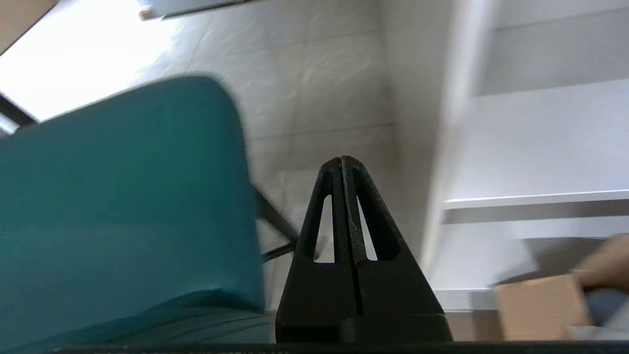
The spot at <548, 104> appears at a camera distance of 0.42 m.
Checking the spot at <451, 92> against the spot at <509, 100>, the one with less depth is the spot at <451, 92>.
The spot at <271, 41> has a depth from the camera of 1.58 m.
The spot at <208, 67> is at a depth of 1.57 m.
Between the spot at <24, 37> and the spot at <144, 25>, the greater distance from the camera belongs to the spot at <24, 37>.
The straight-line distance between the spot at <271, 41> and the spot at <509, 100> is 1.37 m.
